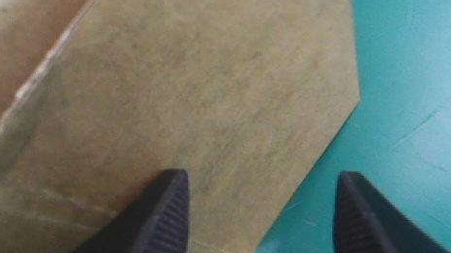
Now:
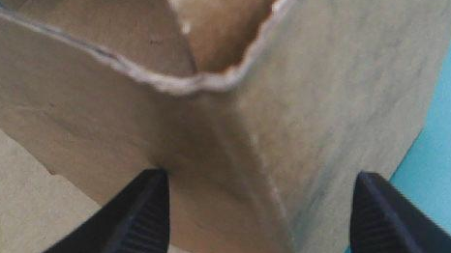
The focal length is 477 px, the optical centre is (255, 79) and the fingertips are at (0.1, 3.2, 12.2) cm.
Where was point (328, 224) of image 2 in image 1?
[231, 207]
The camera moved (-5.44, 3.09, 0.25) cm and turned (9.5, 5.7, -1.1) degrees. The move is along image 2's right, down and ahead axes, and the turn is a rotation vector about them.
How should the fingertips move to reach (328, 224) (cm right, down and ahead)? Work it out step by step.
Same point in image 1: (231, 207)
Lens distortion: small
Without the rotation = (231, 207) rotated by (-9.5, -5.7, 1.1) degrees = (176, 298)
Disparity in x = 176 - 328 = -152 px
Pixels from centre = 176 - 255 = -79 px
Depth = (focal length * move right - pixels from centre * move ahead) / disparity = (477 * (-5.44) - (-79) * 0.25) / (-152) = (-2594.88 - (-19.75)) / (-152) = -2575.13 / (-152) = 16.9 cm
Right of the camera = (x - centre x) * depth / focal length = (328 - 255) * 16.9 / 477 = 2.6 cm
Down from the camera = (y - centre y) * depth / focal length = (224 - 79) * 16.9 / 477 = 5.1 cm
Offset = (right, down, depth) - fingertips = (2.6, 5.1, 16.9) - (0.1, 3.2, 12.2) = (2.5, 1.9, 4.7) cm
If I closed now, would that point be between the fingertips? no
